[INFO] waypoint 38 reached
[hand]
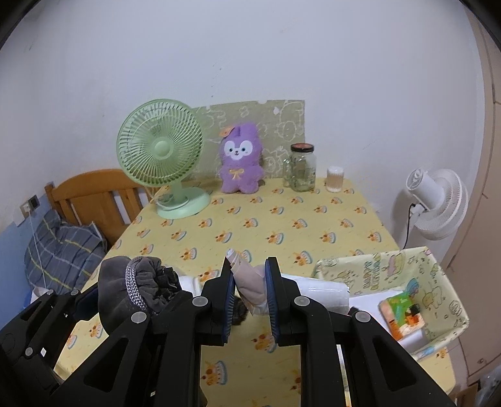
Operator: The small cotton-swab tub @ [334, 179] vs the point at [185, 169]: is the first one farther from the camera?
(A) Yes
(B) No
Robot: (A)
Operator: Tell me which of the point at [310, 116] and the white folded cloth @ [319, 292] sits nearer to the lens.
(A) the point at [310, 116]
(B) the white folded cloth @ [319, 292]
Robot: (B)
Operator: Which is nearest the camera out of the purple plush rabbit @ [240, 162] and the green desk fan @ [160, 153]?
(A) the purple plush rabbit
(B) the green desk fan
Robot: (B)
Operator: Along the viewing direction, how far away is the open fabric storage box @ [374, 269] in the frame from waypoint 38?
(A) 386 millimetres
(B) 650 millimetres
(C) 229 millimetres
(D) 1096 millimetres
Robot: (C)
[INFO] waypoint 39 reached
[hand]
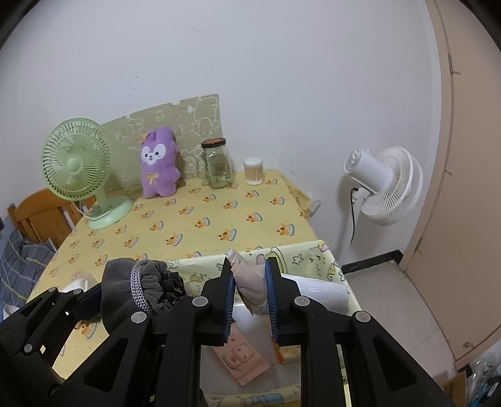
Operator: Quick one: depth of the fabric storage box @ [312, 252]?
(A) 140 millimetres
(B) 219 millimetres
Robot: (B)
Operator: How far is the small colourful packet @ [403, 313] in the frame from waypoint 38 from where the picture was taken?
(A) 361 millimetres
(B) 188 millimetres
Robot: (B)
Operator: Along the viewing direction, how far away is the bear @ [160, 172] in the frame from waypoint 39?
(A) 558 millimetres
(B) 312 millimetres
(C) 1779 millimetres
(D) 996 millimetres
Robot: (A)
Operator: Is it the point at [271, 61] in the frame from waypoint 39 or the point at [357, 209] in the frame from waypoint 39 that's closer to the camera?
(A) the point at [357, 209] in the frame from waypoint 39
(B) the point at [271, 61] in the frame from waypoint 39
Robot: (B)
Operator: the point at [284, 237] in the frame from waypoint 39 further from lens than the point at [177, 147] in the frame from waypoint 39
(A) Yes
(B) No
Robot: (B)
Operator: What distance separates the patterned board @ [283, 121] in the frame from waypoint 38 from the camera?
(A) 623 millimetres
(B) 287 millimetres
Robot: (A)
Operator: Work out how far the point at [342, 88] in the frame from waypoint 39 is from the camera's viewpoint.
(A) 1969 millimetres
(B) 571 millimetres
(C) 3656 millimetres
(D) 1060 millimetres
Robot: (B)
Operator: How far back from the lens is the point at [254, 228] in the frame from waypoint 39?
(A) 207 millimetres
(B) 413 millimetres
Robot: (B)
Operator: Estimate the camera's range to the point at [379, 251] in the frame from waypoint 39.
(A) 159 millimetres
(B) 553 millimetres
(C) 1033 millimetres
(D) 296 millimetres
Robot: (C)
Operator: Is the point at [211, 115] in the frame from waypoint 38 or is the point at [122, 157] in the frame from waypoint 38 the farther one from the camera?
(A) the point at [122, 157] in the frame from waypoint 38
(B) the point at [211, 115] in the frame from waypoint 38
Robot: (B)
